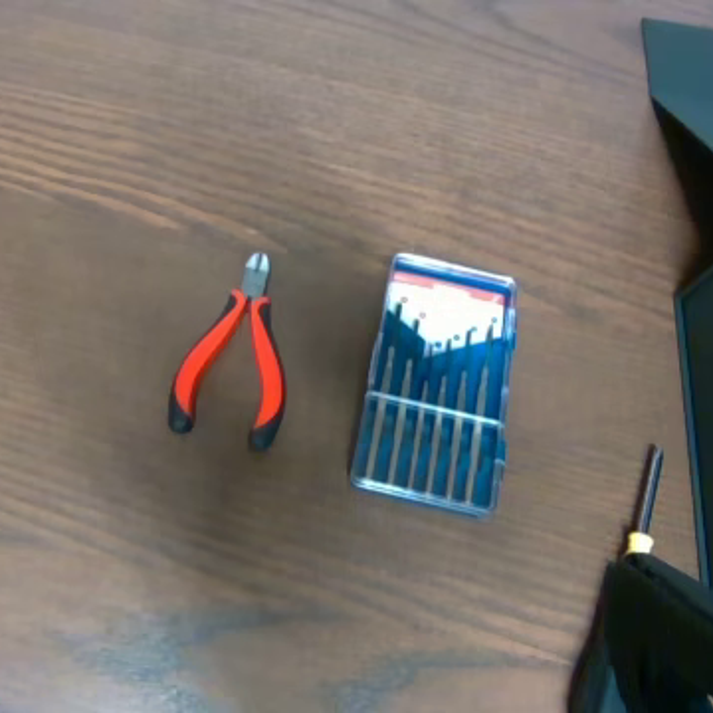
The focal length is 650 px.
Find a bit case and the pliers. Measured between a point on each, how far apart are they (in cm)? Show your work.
Bit case: at (430, 454), depth ≈ 31.6 cm
Pliers: at (250, 300), depth ≈ 34.4 cm
Difference across the image ≈ 11.9 cm
Depth difference = 34.4 − 31.6 = 2.8 cm
Total distance = √(difference across the image² + depth difference²) = √(11.9² + 2.8²) = 12.2 cm
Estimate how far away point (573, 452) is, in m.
0.329
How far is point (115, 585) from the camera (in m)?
0.289
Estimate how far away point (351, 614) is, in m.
0.291
